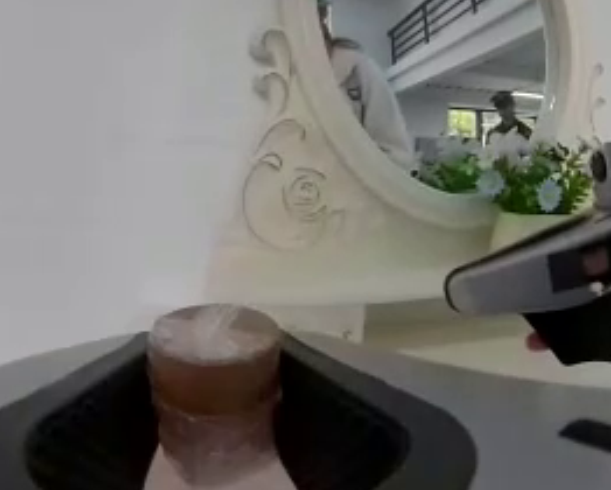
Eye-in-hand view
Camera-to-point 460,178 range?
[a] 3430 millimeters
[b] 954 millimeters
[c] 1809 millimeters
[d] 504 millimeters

d

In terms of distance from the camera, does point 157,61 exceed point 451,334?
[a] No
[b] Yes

a

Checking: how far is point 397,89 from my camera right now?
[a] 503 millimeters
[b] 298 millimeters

a

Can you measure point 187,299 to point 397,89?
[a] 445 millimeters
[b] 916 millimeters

a

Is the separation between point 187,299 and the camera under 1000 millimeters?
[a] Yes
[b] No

a

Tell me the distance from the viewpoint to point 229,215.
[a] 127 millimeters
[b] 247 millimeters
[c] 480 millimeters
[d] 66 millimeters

c

